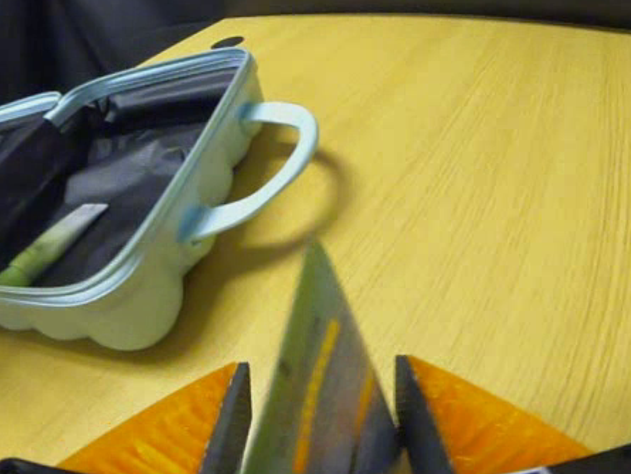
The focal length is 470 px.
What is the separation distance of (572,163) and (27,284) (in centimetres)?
44.7

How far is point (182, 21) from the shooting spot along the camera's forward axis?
797 mm

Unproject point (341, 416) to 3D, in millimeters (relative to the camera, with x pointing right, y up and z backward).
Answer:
(7, -54, -113)

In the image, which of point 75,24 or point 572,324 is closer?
point 572,324

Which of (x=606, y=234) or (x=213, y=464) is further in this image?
(x=606, y=234)

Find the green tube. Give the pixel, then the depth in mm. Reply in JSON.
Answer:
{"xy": [46, 249], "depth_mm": 334}

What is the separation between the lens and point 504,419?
0.106 m

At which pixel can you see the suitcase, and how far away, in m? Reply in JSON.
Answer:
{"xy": [116, 312], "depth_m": 0.243}

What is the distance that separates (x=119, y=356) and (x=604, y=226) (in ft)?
1.125

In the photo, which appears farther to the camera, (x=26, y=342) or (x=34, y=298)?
(x=26, y=342)

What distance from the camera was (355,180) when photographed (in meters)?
0.361

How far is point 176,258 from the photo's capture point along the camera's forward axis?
0.275m

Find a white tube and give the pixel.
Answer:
(315,376)

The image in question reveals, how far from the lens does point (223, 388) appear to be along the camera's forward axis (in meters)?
0.131

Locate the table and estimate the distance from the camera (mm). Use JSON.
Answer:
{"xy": [613, 220], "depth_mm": 270}

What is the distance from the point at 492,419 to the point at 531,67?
458 mm

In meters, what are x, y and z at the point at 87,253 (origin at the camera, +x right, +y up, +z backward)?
(-0.183, -0.020, -0.338)

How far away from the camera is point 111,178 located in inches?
15.25

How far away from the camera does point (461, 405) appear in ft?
0.385

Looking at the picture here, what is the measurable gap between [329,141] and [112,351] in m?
0.271

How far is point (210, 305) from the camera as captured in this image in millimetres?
302
